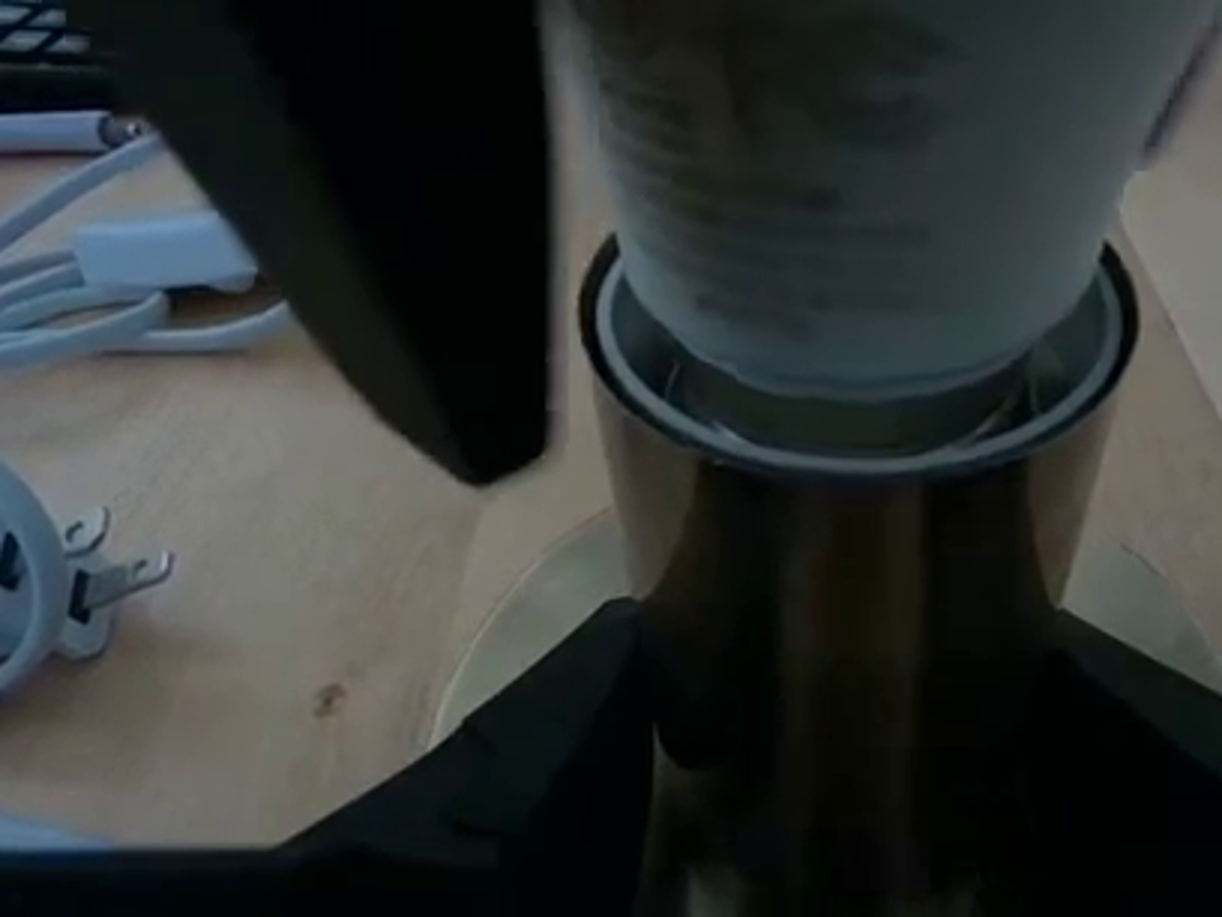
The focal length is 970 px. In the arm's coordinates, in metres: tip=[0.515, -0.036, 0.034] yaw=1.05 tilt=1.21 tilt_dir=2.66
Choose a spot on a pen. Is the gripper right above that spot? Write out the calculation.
Pen: pixel (55, 130)
Spot straight below the gripper: (841, 794)
Offset right in the image ≈ -0.229 m
Offset up in the image ≈ 0.228 m
Image right, in the arm's axes = (cos(yaw), sin(yaw)) = (cos(1.05), sin(1.05)) = (0.498, 0.867)
Image up, in the arm's axes = (-sin(yaw), cos(yaw)) = (-0.867, 0.498)
Move = offset right · image right + offset up · image up = -0.229 · (0.498, 0.867) + 0.228 · (-0.867, 0.498) = (-0.312, -0.085) m
Goal = tip + move = (0.515, -0.036) + (-0.312, -0.085) = (0.203, -0.121) m
Length of the move = √((-0.312)² + (-0.085)²) = 0.323 m
Lined up (within 0.02 m)? 0.323 ≥ 0.02, so no
